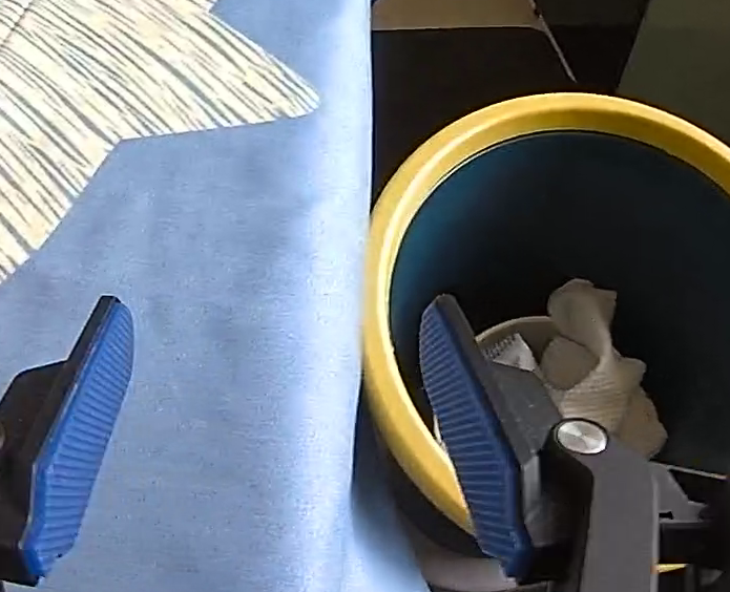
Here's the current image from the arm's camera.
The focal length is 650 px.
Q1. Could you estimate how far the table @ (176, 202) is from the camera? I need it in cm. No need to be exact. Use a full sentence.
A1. Relative to the camera, the table @ (176, 202) sits at a depth of 22 cm.

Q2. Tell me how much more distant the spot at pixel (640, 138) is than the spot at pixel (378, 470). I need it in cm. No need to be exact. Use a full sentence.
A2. Depth-wise, the spot at pixel (640, 138) exceeds the spot at pixel (378, 470) by 7 cm.

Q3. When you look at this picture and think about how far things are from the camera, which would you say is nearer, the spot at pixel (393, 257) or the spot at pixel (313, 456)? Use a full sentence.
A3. Of the spot at pixel (393, 257) and the spot at pixel (313, 456), the one in front from the camera's view is the spot at pixel (313, 456).

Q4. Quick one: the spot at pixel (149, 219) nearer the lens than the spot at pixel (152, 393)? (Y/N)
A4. N

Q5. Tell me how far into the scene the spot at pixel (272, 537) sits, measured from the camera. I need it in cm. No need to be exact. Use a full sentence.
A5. The scene depth at the spot at pixel (272, 537) is 17 cm.

